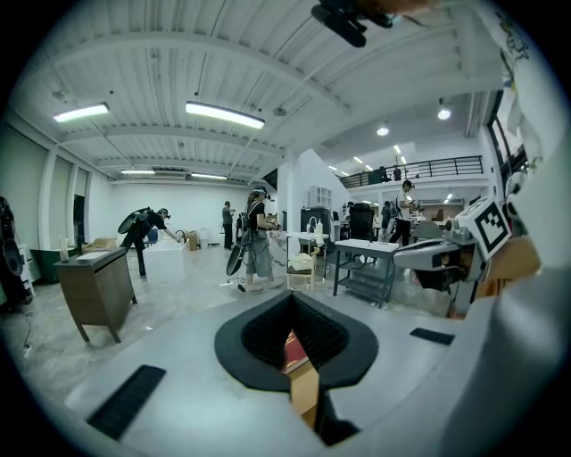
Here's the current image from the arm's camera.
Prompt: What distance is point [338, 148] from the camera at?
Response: approximately 392.5 centimeters

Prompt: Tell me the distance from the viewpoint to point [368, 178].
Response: approximately 517.5 centimeters

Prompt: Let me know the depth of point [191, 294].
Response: approximately 157.1 centimeters

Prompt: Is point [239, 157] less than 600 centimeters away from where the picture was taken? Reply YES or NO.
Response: YES

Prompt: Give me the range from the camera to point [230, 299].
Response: approximately 161.3 centimeters

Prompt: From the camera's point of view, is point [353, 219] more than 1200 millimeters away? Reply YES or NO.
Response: YES

